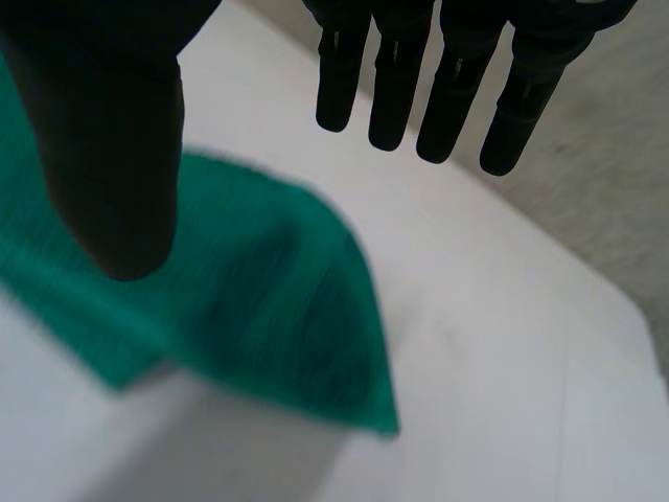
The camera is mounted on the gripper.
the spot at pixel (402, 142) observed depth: 59.8 centimetres
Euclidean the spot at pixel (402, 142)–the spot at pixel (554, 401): 39.3 centimetres
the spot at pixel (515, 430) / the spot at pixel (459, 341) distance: 7.2 centimetres
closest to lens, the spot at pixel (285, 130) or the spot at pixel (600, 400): the spot at pixel (600, 400)
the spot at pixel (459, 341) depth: 32.4 centimetres
